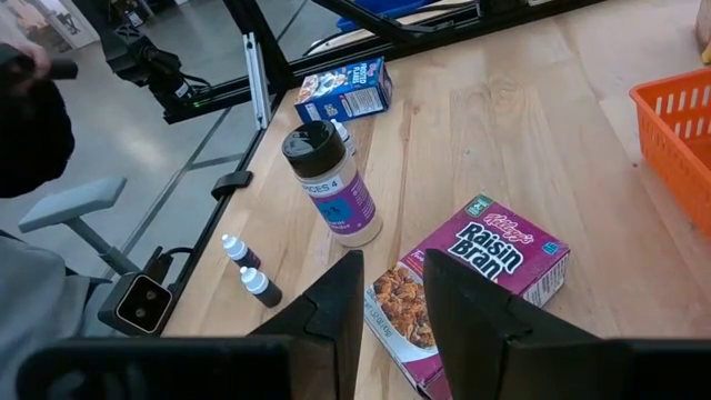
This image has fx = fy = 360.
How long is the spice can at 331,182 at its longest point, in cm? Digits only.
12
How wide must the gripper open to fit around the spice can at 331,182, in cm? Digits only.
4
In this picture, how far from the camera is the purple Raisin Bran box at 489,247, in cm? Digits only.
23
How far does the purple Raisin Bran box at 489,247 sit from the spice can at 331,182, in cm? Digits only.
12
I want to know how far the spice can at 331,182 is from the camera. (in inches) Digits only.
11
